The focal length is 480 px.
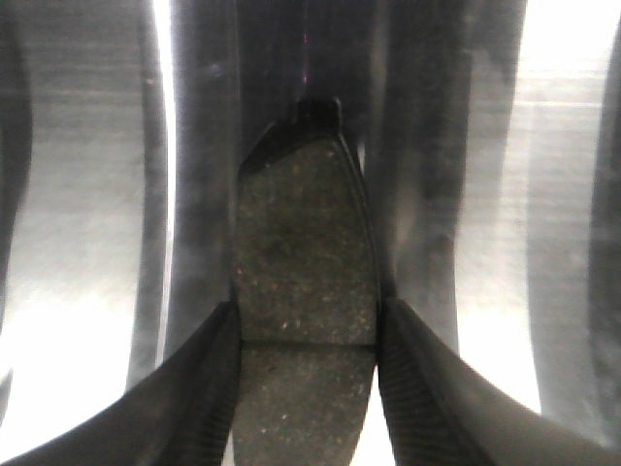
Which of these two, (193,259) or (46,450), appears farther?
(193,259)

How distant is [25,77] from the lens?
129 millimetres

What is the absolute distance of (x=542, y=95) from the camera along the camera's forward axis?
12.4cm

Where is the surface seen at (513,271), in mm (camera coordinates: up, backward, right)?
(-15, -137, 58)

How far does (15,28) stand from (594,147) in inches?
6.10

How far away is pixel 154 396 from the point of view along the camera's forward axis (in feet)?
0.245

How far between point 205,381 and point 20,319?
0.099 meters

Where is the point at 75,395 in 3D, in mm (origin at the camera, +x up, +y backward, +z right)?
(-58, -158, -76)

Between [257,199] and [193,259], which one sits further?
[193,259]

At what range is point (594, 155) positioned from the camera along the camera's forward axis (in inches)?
5.04

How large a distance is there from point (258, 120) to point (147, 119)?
0.030 metres

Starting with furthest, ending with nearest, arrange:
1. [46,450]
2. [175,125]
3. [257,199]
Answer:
[175,125]
[257,199]
[46,450]

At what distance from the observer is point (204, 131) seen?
0.131 m

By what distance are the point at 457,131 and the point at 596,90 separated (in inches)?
1.41

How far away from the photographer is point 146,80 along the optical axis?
0.128 metres

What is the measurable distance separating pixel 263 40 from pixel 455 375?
0.298 ft

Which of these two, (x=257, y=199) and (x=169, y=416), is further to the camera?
(x=257, y=199)

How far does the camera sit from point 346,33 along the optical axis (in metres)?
0.121

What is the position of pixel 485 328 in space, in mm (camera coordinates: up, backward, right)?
(-33, -143, 53)

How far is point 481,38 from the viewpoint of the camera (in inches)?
4.76

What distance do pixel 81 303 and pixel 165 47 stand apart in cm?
8.1

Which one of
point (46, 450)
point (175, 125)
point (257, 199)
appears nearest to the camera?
point (46, 450)

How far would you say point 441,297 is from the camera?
14.1 cm
